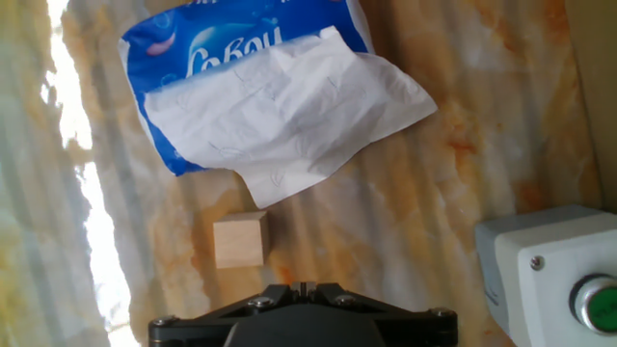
In pixel coordinates where y counts downward from the top row, which of the green button near (x=603, y=304) or the blue tissue pack has the smaller y value?
The blue tissue pack.

If the photo is rotated 180 degrees, on which side of the small wooden block near (x=241, y=229) does the green button near (x=603, y=304) appear, right or left?
Left.

To shift a digital zoom from framing the green button near (x=603, y=304) to framing the small wooden block near (x=241, y=229), which horizontal direction must the view pan in the image, right or left?
Left.

Which image half, left or right, should the arm drop a lid in so it is on the other side from the blue tissue pack?
Right.

